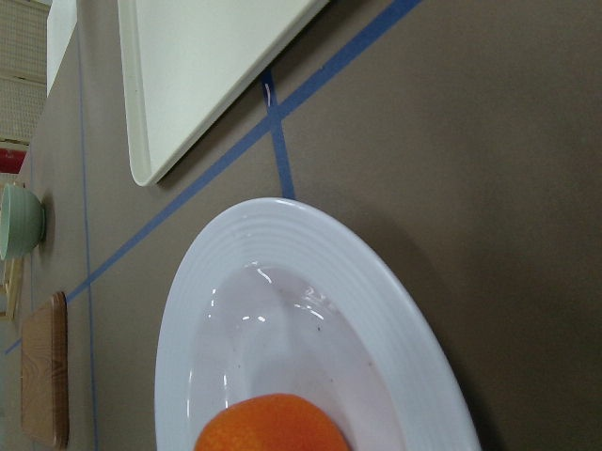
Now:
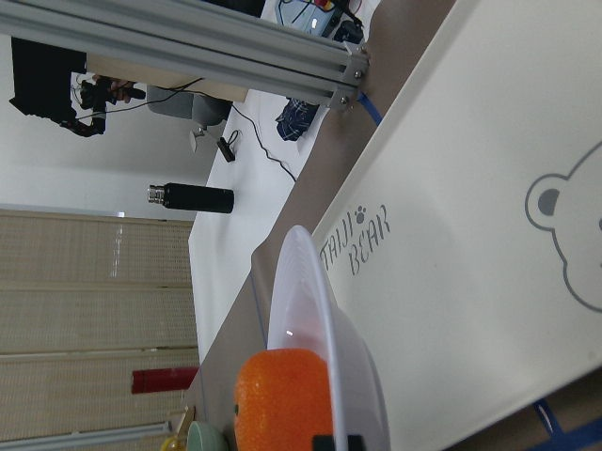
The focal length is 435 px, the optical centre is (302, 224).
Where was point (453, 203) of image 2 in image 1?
out of view
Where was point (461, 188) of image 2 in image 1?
out of view
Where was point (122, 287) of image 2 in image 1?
out of view
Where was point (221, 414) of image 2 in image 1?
[43, 182]
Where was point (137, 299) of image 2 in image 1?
out of view
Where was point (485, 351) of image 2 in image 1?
[239, 38]
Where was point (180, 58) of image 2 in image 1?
out of view
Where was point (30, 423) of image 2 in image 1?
out of view
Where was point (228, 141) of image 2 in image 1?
out of view
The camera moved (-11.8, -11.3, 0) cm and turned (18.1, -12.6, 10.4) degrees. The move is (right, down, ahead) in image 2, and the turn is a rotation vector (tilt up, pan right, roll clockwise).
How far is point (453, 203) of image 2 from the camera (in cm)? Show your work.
In image 1: out of view, so can't triangulate
Depth ≈ 34.5 cm
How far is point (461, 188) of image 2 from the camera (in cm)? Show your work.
In image 1: out of view, so can't triangulate
Depth ≈ 33.9 cm
